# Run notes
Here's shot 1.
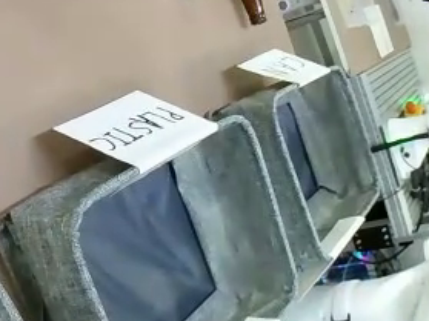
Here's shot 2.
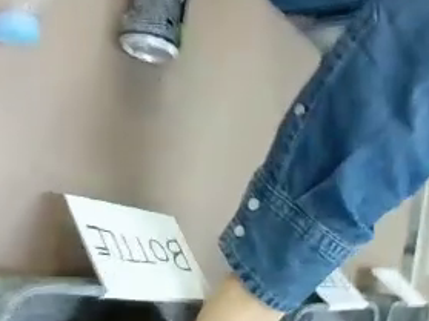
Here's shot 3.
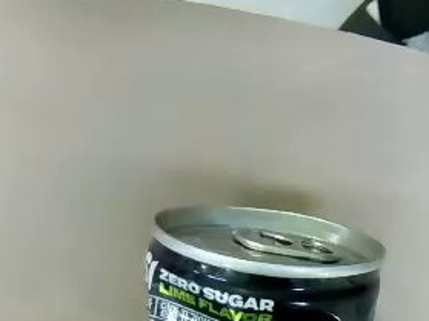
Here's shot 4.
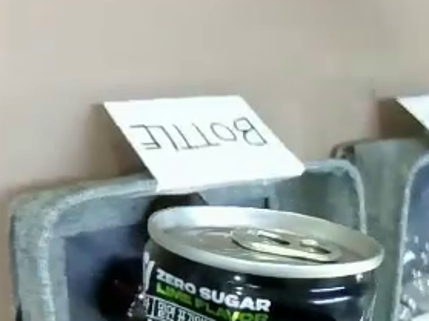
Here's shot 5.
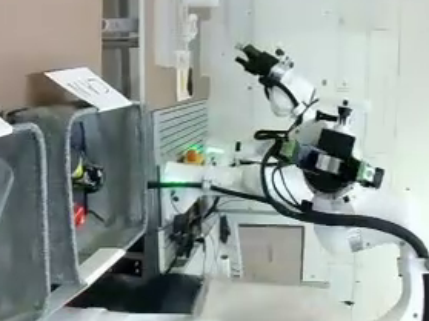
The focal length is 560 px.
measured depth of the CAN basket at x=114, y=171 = 917 millimetres
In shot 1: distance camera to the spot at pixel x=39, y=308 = 413 millimetres
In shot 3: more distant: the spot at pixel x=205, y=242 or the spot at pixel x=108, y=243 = the spot at pixel x=108, y=243
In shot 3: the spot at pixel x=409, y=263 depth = 149 millimetres
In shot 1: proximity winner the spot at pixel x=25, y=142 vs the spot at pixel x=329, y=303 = the spot at pixel x=25, y=142
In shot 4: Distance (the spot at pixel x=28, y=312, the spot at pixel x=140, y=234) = 127 millimetres
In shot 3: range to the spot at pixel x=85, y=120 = 147 millimetres
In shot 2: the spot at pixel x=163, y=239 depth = 482 millimetres
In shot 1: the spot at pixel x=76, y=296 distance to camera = 379 millimetres
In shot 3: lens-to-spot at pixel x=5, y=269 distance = 150 millimetres
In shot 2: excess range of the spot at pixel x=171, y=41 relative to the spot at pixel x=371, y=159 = 113 millimetres
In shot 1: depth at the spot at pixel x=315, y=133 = 910 millimetres
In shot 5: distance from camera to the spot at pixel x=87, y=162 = 910 millimetres
